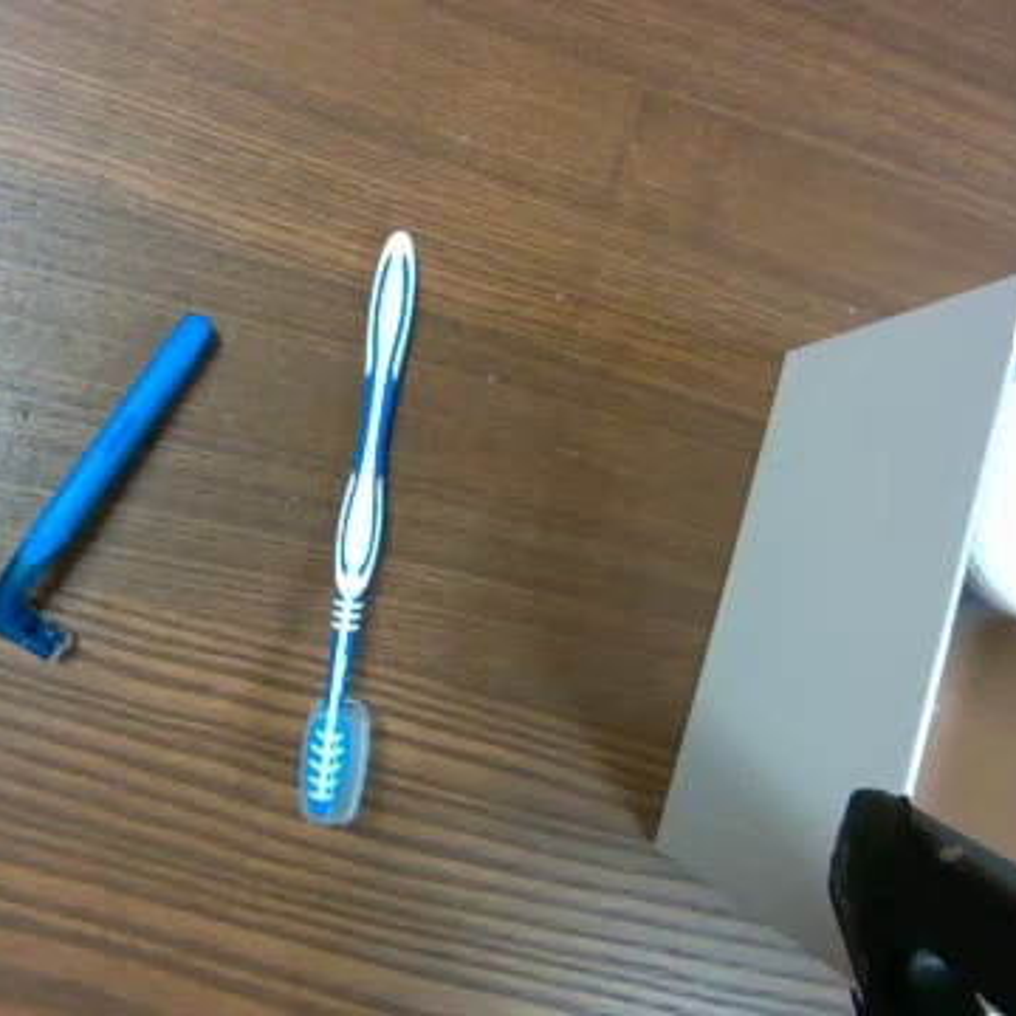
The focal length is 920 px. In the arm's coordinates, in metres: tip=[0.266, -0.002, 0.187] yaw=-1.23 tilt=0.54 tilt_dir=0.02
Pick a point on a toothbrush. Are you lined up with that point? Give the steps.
Toothbrush: pixel (337, 732)
Spot straight below the gripper: (276, 650)
Gap right in the picture ≈ 0.016 m
Gap up in the picture ≈ -0.023 m
Picture right, in the arm's axes = (cos(yaw), sin(yaw)) = (cos(-1.23), sin(-1.23)) = (0.334, -0.942)
Picture up, in the arm's axes = (-sin(yaw), cos(yaw)) = (0.942, 0.334)
Move = gap right × picture right + gap up × picture up = 0.016 × (0.334, -0.942) + (-0.023) × (0.942, 0.334) = (-0.016, -0.023) m
Goal = tip + move = (0.266, -0.002) + (-0.016, -0.023) = (0.250, -0.025) m
Length of the move = √((-0.016)² + (-0.023)²) = 0.028 m
Lined up (within 0.02 m)? 0.028 ≥ 0.02, so no
